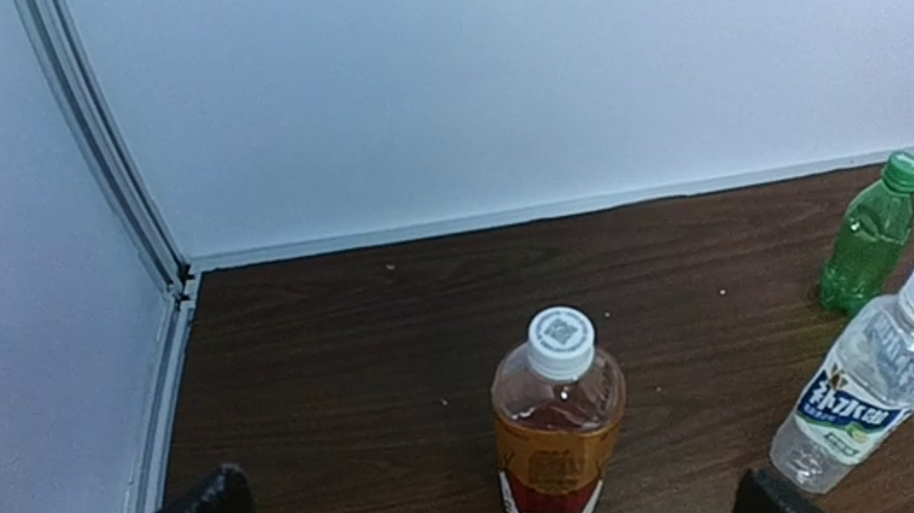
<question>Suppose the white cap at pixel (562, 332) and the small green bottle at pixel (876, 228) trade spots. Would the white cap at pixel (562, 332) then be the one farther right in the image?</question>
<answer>yes</answer>
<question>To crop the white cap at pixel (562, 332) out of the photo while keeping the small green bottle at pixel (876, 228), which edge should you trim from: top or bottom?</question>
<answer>bottom</answer>
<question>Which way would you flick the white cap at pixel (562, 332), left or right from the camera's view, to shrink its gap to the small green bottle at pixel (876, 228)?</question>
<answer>right</answer>
